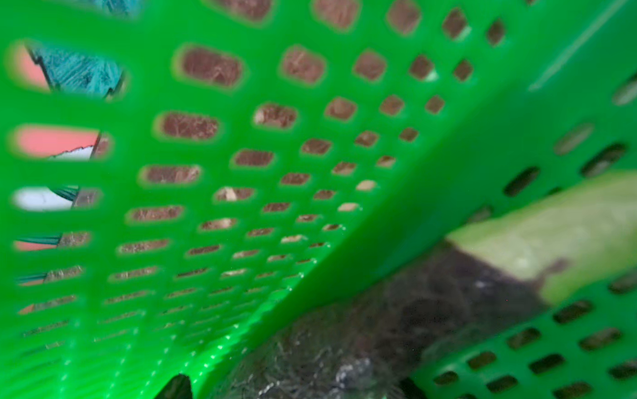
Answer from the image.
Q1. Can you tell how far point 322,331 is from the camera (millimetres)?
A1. 79

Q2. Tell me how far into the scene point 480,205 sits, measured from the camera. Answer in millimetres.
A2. 77

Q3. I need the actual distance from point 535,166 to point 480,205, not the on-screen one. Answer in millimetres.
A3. 13

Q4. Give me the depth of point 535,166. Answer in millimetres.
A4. 72

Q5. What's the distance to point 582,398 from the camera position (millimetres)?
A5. 74

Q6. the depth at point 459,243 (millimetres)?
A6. 65

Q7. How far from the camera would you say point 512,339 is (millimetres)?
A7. 79

